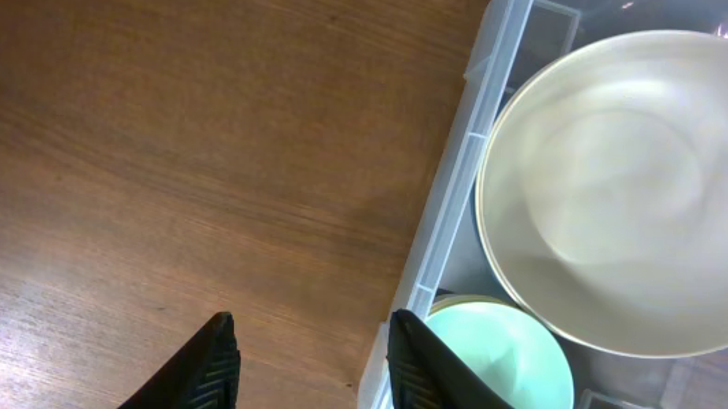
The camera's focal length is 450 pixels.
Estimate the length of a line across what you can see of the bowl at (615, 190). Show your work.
Physical size ≈ 19.9 cm
Edge pixels: (614, 37), (614, 352)
Size in pixels = 352 - 37 = 315 px
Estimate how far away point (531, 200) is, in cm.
33.1
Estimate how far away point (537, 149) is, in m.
0.326
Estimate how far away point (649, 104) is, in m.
0.309
